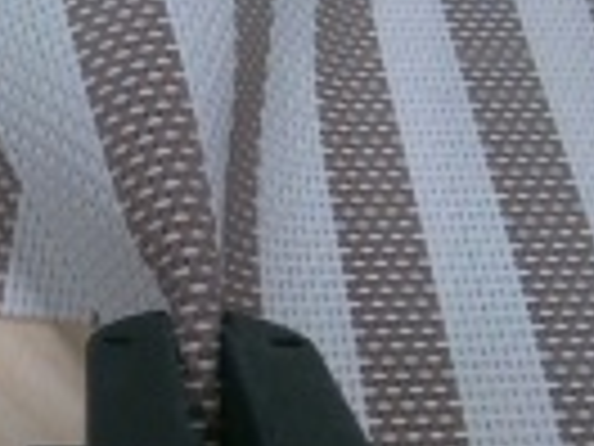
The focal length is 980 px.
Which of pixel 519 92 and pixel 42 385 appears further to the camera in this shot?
pixel 519 92

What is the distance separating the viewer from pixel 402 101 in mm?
150

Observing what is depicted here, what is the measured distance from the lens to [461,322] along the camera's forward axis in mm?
132

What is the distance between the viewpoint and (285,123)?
0.470ft

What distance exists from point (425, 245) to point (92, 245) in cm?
5.2

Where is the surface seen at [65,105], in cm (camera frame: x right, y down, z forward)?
(-2.3, -1.2, 9.8)

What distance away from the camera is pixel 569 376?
131 mm

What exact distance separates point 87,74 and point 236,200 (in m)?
0.034

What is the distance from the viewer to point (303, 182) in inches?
5.46

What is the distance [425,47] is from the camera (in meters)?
0.156

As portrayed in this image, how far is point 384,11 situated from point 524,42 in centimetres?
2.1

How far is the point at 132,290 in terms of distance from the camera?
98mm

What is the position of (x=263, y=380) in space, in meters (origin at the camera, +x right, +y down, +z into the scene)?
(-0.003, 0.014, 0.085)

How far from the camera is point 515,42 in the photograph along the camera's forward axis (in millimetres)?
161

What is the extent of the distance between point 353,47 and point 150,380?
0.084 m

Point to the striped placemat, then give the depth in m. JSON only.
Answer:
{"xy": [398, 74], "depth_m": 0.152}
